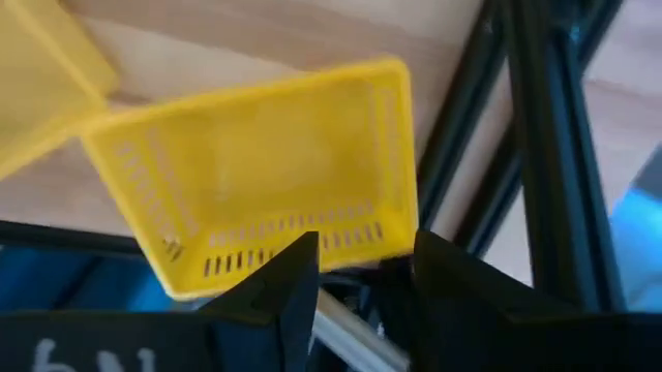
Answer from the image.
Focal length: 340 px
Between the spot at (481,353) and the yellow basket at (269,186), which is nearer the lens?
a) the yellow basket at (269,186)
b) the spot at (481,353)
b
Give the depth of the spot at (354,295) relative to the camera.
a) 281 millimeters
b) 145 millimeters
a
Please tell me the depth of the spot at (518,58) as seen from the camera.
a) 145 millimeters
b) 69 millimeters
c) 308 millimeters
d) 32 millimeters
a
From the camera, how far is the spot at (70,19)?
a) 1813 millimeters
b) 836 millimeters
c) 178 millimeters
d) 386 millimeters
c
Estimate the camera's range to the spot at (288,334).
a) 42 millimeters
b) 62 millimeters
b
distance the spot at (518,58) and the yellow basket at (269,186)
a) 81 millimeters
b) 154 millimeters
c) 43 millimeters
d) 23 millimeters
b
